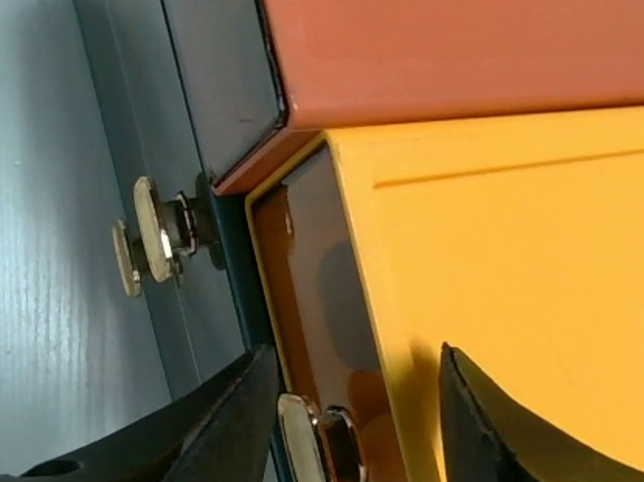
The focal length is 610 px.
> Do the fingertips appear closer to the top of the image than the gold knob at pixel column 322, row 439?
Yes.
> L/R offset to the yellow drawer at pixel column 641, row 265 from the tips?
Close to 0.087 metres to the right.
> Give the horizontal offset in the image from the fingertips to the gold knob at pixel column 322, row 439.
Something like 0.009 metres to the left.
